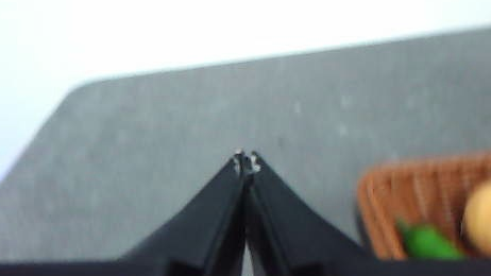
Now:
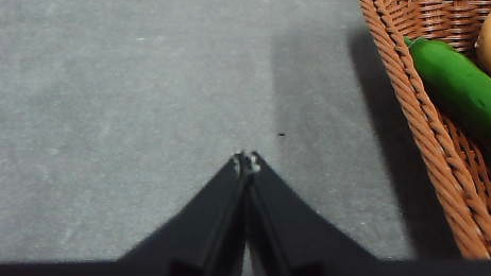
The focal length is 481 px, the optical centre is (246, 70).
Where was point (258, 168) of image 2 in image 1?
on the gripper
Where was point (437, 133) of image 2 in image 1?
out of view
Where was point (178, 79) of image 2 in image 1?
hidden
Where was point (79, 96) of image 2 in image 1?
out of view
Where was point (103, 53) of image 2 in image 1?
hidden
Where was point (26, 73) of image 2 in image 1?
hidden
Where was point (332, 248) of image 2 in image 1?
on the gripper
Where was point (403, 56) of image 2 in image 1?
hidden
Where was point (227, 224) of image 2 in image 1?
on the gripper
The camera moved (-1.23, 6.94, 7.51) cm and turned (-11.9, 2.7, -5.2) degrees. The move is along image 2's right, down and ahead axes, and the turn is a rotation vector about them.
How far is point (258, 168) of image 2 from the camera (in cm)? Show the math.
Same point in image 1: it moves with the camera, so can't triangulate
Estimated depth ≈ 11.9 cm
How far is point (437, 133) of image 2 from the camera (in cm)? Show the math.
Same point in image 1: out of view, so can't triangulate
Estimated depth ≈ 21.4 cm
